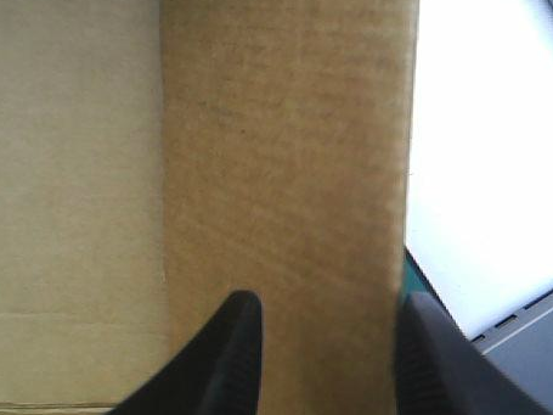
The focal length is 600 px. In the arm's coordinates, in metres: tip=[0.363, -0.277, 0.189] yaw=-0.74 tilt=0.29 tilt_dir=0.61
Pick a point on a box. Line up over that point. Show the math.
Box: at (101, 202)
Where the gripper would land: (326, 320)
Gap right in the picture: about -0.078 m
Gap up in the picture: about 0.013 m
Picture right, in the arm's axes = (cos(yaw), sin(yaw)) = (cos(-0.74), sin(-0.74)) = (0.738, -0.674)
Picture up, in the arm's axes = (-sin(yaw), cos(yaw)) = (0.674, 0.738)
Move = gap right * picture right + gap up * picture up = -0.078 * (0.738, -0.674) + 0.013 * (0.674, 0.738) = (-0.049, 0.062) m
Target = tip + move = (0.363, -0.277) + (-0.049, 0.062) = (0.314, -0.215) m
Distance to move = sqrt((-0.049)^2 + 0.062^2) = 0.079 m
Lined up to begin with (within 0.02 m)? 0.079 >= 0.02, so no
